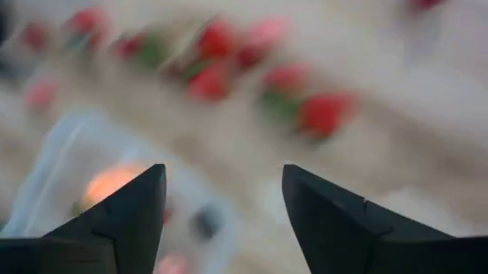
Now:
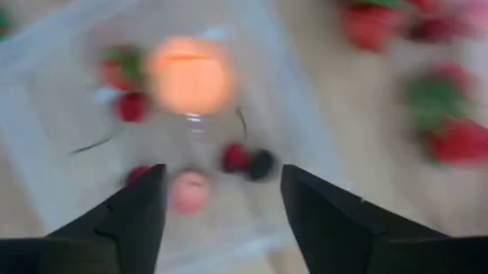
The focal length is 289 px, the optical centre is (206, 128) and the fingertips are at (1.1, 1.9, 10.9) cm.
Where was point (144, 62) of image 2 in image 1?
[82, 205]
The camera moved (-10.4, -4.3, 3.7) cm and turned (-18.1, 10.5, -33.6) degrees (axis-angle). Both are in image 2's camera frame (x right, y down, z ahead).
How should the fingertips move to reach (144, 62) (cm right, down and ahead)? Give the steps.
Match in image 1: (82, 205)
Lens distortion: small
Without the rotation = (82, 205) rotated by (18.1, -10.5, 33.6) degrees = (17, 13)
Shift in x = 17 - 144 = -127 px
Pixels from centre = 17 - 206 = -189 px
Depth = (focal length * move right - pixels from centre * move ahead) / shift = (289 * (-10.4) - (-189) * 3.7) / (-127) = (-3005.6 - (-699.3)) / (-127) = -2306.3 / (-127) = 18.2 cm
Right of the camera = (x - centre x) * depth / focal length = (144 - 206) * 18.2 / 289 = -3.9 cm
Down from the camera = (y - centre y) * depth / focal length = (62 - 128) * 18.2 / 289 = -4.2 cm
From the fingertips = (right, down, depth) - fingertips = (-3.9, -4.2, 18.2) - (1.1, 1.9, 10.9) = (-5.0, -6.1, 7.3) cm
Would the fingertips close on that exact spot? no
